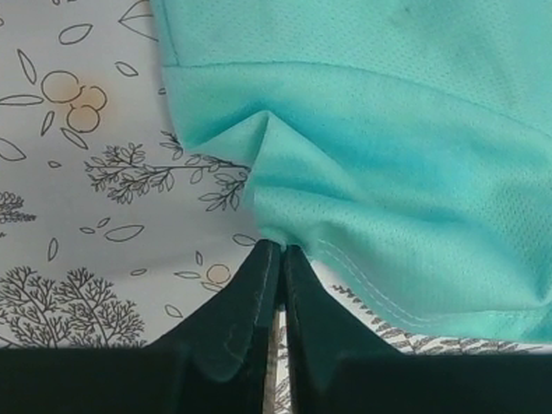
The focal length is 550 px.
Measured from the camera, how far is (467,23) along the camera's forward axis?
15.1 cm

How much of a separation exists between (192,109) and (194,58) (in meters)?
0.01

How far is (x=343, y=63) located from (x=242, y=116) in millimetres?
32

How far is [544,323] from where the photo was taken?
0.20 m

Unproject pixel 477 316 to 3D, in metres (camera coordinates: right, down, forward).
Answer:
(0.071, 0.039, 0.193)

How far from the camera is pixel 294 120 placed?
15.6cm

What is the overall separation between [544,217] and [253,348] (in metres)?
0.14

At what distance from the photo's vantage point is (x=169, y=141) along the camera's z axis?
6.00 inches

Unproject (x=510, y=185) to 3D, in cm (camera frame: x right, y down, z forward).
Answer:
(7.6, -0.7, 17.5)

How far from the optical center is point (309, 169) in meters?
0.16

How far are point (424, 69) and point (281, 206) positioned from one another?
0.187 ft

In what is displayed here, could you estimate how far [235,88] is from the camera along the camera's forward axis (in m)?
0.15

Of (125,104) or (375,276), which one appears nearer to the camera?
(125,104)

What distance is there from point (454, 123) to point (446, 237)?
0.04 metres

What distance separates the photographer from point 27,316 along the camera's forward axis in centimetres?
16.7

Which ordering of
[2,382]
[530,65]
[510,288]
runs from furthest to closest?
1. [510,288]
2. [530,65]
3. [2,382]

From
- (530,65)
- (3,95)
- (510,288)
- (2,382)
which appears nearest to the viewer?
(2,382)

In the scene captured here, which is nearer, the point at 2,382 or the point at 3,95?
the point at 2,382

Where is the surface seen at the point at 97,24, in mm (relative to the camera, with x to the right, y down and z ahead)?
(-45, -46, 136)

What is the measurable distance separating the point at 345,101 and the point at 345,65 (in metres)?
0.01

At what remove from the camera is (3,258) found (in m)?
0.16

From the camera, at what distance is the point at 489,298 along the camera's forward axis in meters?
0.18

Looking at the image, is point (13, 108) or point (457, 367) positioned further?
point (13, 108)
